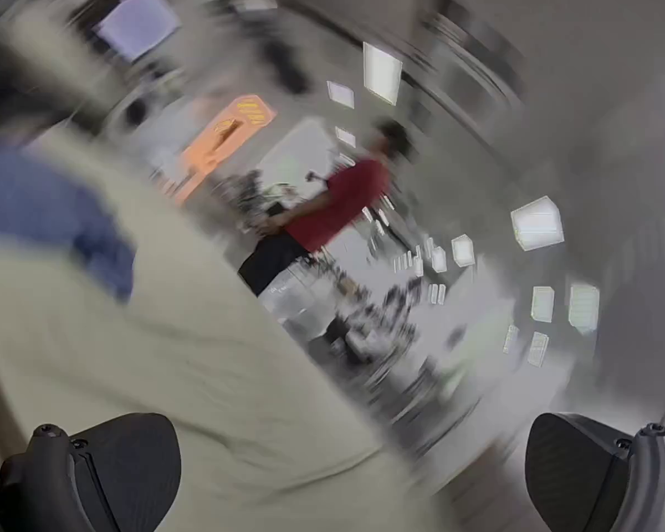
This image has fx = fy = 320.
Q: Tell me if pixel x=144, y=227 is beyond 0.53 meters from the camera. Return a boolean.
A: True
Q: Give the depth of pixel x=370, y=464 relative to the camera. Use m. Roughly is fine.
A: 1.09 meters
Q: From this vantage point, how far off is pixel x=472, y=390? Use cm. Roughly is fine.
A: 374 centimeters
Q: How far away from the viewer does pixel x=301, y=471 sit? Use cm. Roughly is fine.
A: 62 centimeters
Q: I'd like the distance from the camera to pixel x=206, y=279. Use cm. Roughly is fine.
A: 97 centimeters
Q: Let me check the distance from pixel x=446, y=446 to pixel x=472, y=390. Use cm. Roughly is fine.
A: 103 centimeters
